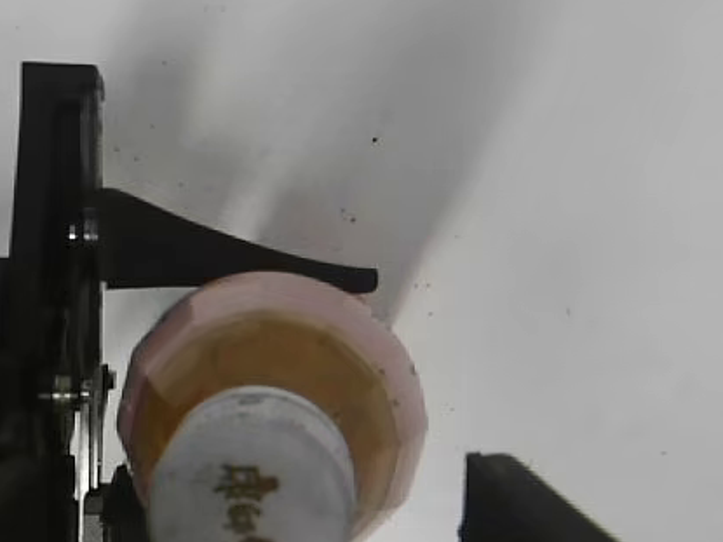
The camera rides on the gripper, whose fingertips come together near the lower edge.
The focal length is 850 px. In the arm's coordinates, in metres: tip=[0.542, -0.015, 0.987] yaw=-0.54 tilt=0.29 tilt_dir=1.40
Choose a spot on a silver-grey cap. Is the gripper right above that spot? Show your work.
Silver-grey cap: pixel (251, 521)
Spot straight below the gripper: (256, 522)
Error right in the picture ≈ 0.001 m
Error up in the picture ≈ 0.005 m
Picture right, in the arm's axes = (cos(yaw), sin(yaw)) = (cos(-0.54), sin(-0.54)) = (0.858, -0.514)
Picture up, in the arm's axes = (-sin(yaw), cos(yaw)) = (0.514, 0.858)
Move = error right × picture right + error up × picture up = 0.001 × (0.858, -0.514) + 0.005 × (0.514, 0.858) = (0.003, 0.004) m
Goal = tip + move = (0.542, -0.015) + (0.003, 0.004) = (0.545, -0.011) m
Length of the move = √(0.003² + 0.004²) = 0.005 m
Lined up (within 0.02 m)? 0.005 < 0.02, so yes
